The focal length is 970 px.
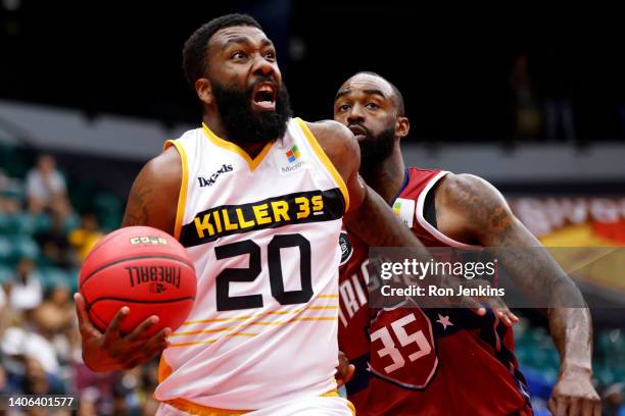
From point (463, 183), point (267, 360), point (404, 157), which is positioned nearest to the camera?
point (267, 360)

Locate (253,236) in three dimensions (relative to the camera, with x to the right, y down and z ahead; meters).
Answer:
(-0.22, 0.10, 3.60)

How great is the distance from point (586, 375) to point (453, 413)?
1.16m

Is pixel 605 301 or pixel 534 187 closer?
pixel 605 301

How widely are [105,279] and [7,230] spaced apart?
357 inches

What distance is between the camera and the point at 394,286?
15.5 ft

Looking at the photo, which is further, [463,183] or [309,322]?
[463,183]

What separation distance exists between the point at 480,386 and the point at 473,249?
0.69m

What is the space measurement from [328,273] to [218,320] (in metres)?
0.47

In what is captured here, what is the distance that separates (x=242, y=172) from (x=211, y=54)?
565mm

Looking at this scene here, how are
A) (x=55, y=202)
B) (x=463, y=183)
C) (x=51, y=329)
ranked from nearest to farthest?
(x=463, y=183), (x=51, y=329), (x=55, y=202)

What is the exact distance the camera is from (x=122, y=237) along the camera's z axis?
11.1 ft

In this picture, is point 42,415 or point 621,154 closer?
point 42,415

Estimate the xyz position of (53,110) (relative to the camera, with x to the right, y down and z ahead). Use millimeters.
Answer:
(-4094, -1542, 15383)

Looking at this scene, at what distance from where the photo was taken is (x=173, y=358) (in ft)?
11.9

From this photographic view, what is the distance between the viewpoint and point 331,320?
146 inches

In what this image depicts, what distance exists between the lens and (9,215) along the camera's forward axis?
1188 centimetres

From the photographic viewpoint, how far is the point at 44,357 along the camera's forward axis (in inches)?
368

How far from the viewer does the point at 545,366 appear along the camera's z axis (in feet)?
44.9

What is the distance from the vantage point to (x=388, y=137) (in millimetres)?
5188

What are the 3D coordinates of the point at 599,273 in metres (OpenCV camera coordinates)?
(1.65, 0.38, 5.60)

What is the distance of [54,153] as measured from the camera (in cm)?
1502

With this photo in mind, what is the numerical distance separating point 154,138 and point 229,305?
42.9 feet
